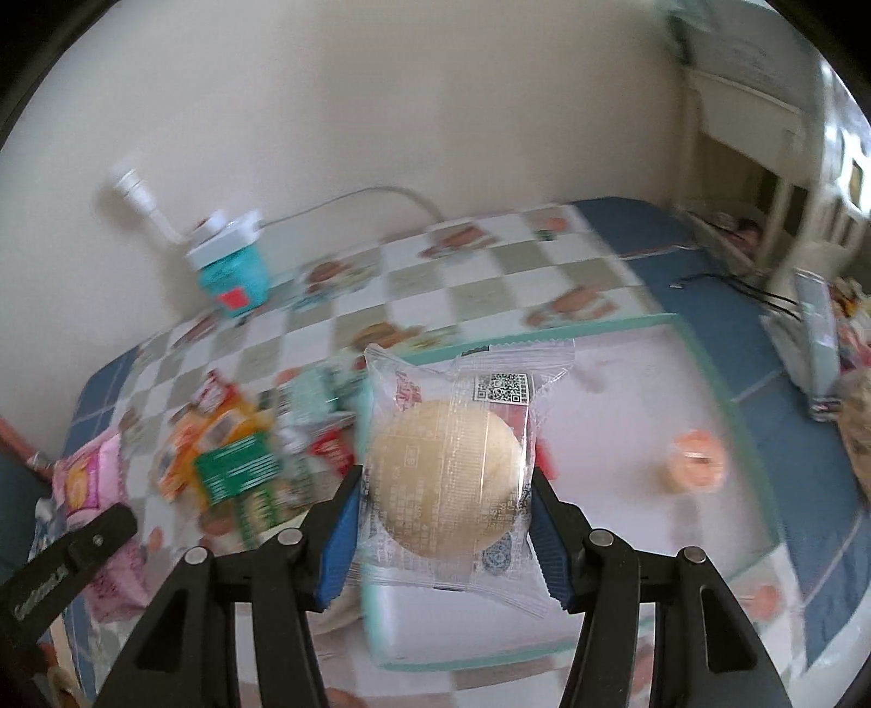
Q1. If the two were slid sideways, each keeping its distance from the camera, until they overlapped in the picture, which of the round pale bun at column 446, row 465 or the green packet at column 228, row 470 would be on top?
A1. the round pale bun

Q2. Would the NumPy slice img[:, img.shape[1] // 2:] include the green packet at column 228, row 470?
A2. no

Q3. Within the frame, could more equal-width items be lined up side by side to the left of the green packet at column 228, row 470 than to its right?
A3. no

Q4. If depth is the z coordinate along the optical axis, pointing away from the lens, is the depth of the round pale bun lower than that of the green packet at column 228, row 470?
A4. yes

